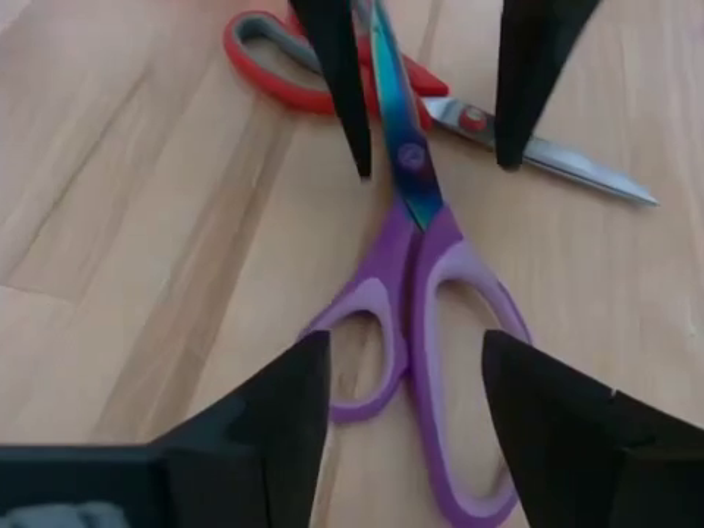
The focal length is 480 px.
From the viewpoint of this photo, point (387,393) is 0.144 m away.
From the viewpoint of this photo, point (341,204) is 0.180 m away.
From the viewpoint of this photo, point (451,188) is 0.187 m away.
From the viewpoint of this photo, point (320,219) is 0.176 m away.
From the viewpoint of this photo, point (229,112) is 0.198 m away.
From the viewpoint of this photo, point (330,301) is 0.161 m away.
